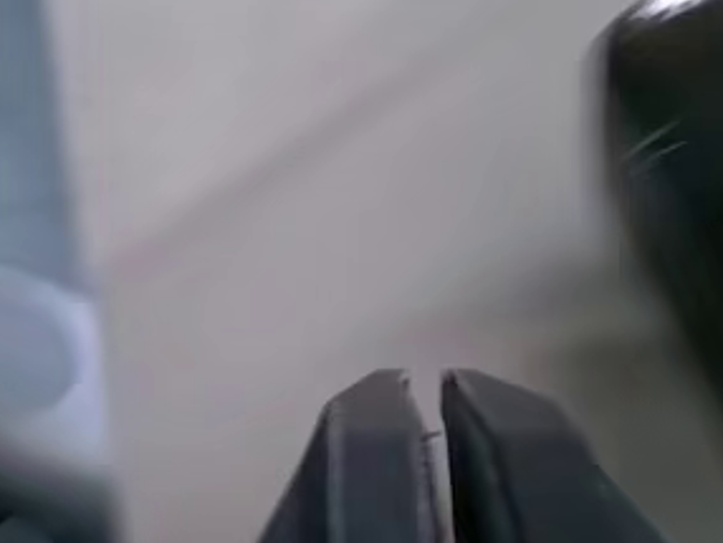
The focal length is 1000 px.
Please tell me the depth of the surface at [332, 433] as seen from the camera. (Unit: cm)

7.8 cm.

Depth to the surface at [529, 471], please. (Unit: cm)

7.4 cm.

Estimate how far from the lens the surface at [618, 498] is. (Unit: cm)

7.2 cm.

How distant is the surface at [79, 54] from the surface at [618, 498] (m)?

0.166 m.

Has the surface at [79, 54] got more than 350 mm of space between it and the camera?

No.

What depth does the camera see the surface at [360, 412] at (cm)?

8.1 cm.

